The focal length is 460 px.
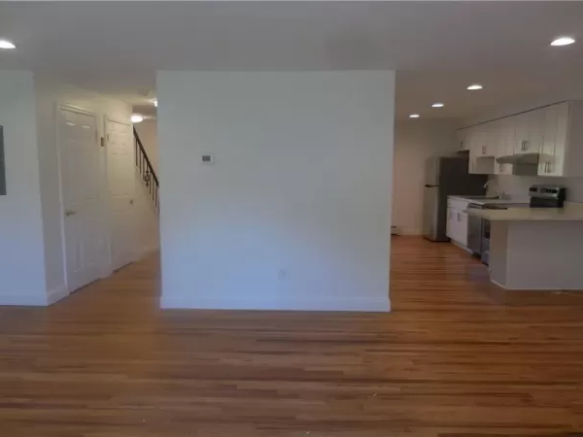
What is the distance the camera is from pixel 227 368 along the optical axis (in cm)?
322

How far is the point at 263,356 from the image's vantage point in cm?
341

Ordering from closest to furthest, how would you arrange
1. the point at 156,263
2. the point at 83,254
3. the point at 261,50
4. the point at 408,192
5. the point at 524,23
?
the point at 524,23
the point at 261,50
the point at 83,254
the point at 156,263
the point at 408,192

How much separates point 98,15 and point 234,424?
2.46 metres

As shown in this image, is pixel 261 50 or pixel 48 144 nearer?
pixel 261 50

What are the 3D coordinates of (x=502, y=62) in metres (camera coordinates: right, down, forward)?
(1.75, -1.29, 3.76)

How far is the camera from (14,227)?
15.0ft

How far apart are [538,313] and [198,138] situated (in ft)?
12.0

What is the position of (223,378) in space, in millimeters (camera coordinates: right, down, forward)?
(-454, 1076, 3081)

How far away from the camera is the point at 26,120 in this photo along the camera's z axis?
14.5 feet

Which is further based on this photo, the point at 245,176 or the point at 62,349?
the point at 245,176

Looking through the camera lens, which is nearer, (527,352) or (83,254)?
(527,352)

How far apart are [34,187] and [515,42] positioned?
4.39 meters

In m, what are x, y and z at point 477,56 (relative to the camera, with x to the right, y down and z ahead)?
(1.46, -1.27, 3.56)

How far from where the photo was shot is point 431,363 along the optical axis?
328 centimetres

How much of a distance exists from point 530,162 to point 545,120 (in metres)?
0.70

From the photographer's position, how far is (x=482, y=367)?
10.5ft

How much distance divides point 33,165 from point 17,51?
4.10 feet

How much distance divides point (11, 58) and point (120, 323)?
7.96ft

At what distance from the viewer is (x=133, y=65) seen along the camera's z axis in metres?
3.96

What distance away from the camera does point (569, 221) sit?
5048 mm

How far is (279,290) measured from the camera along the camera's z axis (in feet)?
14.8

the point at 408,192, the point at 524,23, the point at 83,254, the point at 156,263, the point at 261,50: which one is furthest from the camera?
the point at 408,192
